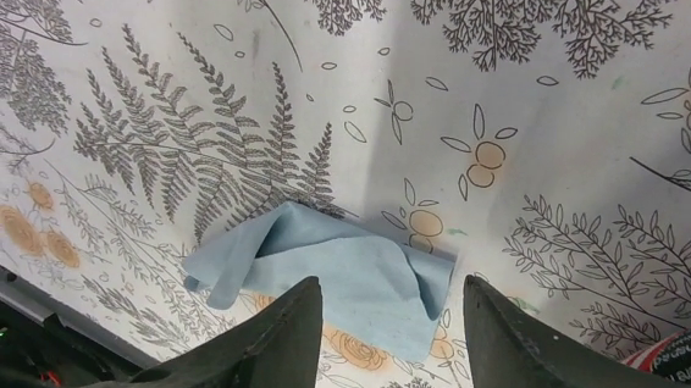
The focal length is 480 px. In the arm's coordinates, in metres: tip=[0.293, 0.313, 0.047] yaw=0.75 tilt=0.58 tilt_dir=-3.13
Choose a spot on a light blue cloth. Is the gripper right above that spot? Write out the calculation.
Light blue cloth: at (383, 287)
Spot straight below the gripper: (431, 240)
Offset right in the image ≈ -0.018 m
Offset up in the image ≈ -0.023 m
Image right, in the arm's axes = (cos(yaw), sin(yaw)) = (cos(0.75), sin(0.75)) = (0.732, 0.682)
Image up, in the arm's axes = (-sin(yaw), cos(yaw)) = (-0.682, 0.732)
Move = offset right · image right + offset up · image up = -0.018 · (0.732, 0.682) + (-0.023) · (-0.682, 0.732) = (0.003, -0.029) m
Target = tip + move = (0.293, 0.313) + (0.003, -0.029) = (0.296, 0.284) m
Length of the move = √(0.003² + (-0.029)²) = 0.029 m
Lined up (within 0.02 m)? 0.029 ≥ 0.02, so no
